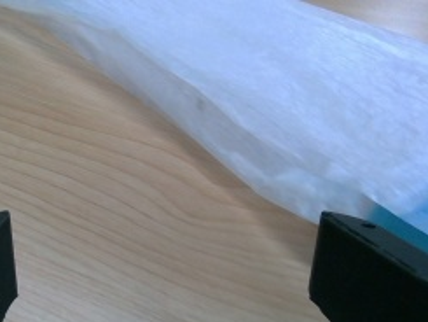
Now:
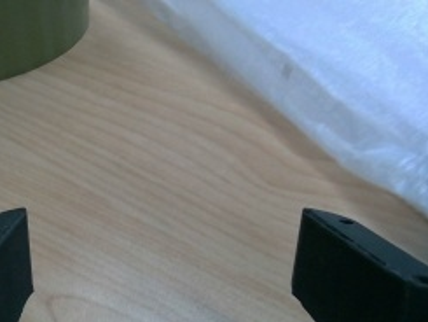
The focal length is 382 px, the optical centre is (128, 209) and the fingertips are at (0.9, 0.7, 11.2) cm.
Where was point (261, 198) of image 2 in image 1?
[181, 231]
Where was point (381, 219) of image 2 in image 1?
[296, 242]
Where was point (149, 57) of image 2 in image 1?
[76, 97]
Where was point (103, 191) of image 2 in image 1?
[27, 238]
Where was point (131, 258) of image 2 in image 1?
[54, 305]
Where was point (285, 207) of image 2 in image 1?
[205, 238]
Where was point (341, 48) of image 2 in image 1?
[256, 77]
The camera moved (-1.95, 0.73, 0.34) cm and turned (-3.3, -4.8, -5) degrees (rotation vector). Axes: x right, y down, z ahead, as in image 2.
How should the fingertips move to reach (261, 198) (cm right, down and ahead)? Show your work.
Match in image 1: (181, 231)
Lens distortion: small
Corrected for the turn = (181, 231) rotated by (3.3, 4.8, 5) degrees = (213, 215)
Parallax in x = 213 - 261 = -48 px
Pixels from centre = 213 - 128 = 85 px
Depth = (focal length * move right - pixels from centre * move ahead) / parallax = (382 * (-1.95) - 85 * 0.34) / (-48) = (-744.9 - 28.9) / (-48) = -773.8 / (-48) = 16.1 cm
Right of the camera = (x - centre x) * depth / focal length = (261 - 128) * 16.1 / 382 = 5.6 cm
Down from the camera = (y - centre y) * depth / focal length = (198 - 209) * 16.1 / 382 = -0.5 cm
From the fingertips = (right, down, depth) - fingertips = (5.6, -0.5, 16.1) - (0.9, 0.7, 11.2) = (4.7, -1.2, 4.9) cm
Would closing now pinch that exact spot? no
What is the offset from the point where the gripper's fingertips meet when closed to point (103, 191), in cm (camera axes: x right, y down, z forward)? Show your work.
Match in image 1: (27, 238)
Lens distortion: small
Corrected for the turn = (27, 238) rotated by (3.3, 4.8, 5) degrees = (60, 208)
Parallax in x = 60 - 103 = -43 px
Pixels from centre = 60 - 128 = -68 px
Depth = (focal length * move right - pixels from centre * move ahead) / parallax = (382 * (-1.95) - (-68) * 0.34) / (-43) = (-744.9 - (-23.12)) / (-43) = -721.78 / (-43) = 16.8 cm
Right of the camera = (x - centre x) * depth / focal length = (103 - 128) * 16.8 / 382 = -1.1 cm
Down from the camera = (y - centre y) * depth / focal length = (191 - 209) * 16.8 / 382 = -0.8 cm
From the fingertips = (right, down, depth) - fingertips = (-1.1, -0.8, 16.8) - (0.9, 0.7, 11.2) = (-2.0, -1.5, 5.6) cm
Would closing now pinch that exact spot? no
